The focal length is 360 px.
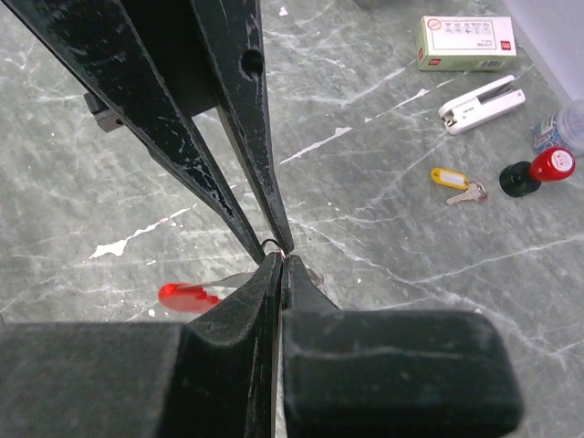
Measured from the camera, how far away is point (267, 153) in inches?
5.22

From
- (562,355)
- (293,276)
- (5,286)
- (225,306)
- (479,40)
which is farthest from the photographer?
(479,40)

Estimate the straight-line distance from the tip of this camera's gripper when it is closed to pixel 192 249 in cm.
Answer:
26.9

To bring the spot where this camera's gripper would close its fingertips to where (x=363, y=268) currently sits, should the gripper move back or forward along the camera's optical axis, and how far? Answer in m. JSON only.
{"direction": "forward", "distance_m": 0.255}

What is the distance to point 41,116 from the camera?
16.06 inches

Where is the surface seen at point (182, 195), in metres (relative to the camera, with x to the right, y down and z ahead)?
(-0.131, -0.023, 0.403)

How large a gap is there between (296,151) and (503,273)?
0.282 m

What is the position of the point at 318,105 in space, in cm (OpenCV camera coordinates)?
(2.3, -13.6, 43.9)

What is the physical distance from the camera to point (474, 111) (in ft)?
1.387

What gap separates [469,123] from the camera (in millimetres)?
421

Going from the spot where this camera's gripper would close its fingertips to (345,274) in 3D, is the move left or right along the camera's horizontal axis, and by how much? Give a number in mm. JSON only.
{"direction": "right", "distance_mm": 55}

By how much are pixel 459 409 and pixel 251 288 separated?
0.079m

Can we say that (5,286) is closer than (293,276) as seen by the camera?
No

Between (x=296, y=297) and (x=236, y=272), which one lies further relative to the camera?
(x=236, y=272)

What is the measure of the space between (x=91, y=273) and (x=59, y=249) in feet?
0.144

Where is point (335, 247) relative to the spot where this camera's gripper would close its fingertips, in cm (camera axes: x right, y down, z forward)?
(4.4, 1.9, 25.7)

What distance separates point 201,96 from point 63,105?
35.8 centimetres

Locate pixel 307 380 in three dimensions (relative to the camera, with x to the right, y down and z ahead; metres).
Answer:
(0.001, 0.014, 0.031)

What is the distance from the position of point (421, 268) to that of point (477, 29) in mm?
301

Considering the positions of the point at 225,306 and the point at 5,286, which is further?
the point at 5,286

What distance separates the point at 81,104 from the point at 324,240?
12.73 inches

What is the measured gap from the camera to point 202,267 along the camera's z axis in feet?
1.280

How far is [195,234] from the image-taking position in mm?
396

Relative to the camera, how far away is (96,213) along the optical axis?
1.286 feet

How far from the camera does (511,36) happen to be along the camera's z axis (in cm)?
43.6

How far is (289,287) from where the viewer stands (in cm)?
10.2

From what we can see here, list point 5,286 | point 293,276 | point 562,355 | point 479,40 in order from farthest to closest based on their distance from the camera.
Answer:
point 479,40 → point 562,355 → point 5,286 → point 293,276
